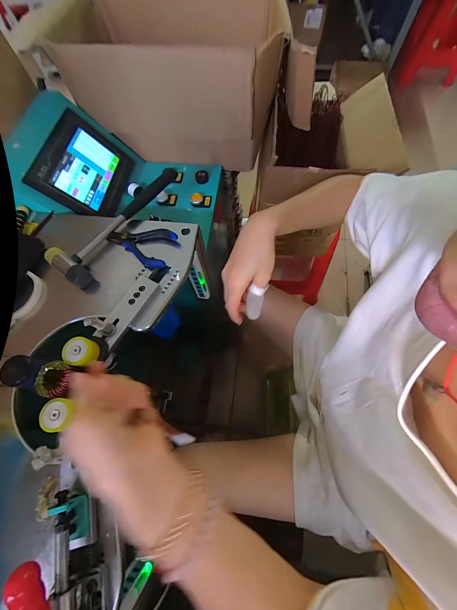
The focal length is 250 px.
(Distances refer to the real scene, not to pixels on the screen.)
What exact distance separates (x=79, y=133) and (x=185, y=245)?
1.104ft

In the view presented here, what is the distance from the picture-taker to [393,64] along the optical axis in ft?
5.514

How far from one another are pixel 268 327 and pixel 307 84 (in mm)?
506

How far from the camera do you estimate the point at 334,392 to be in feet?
1.223

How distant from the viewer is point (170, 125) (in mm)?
493

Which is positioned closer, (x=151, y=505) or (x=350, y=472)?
(x=151, y=505)

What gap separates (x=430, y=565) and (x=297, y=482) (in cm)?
29.2

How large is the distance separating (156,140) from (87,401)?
547mm

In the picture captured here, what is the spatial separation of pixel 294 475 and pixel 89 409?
0.393 meters

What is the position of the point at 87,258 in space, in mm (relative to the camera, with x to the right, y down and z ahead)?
(-235, -77, 409)

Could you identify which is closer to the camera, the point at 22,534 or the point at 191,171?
the point at 22,534

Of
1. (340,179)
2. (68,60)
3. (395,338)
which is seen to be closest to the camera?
(395,338)

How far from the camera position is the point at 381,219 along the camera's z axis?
0.308 metres

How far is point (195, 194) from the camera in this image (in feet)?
1.768

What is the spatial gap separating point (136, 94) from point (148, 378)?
0.833 metres

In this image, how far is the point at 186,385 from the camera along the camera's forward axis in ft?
3.184

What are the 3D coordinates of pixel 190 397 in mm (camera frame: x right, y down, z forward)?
(-151, 363, 964)

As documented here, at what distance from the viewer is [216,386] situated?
3.299ft

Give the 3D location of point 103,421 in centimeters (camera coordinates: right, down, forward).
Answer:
(-10.4, 9.7, 20.5)

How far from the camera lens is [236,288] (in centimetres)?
34.4

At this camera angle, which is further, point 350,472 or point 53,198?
point 53,198

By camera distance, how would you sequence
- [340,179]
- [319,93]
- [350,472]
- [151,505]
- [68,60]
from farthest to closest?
[319,93], [68,60], [340,179], [350,472], [151,505]

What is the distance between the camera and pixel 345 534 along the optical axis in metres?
0.427
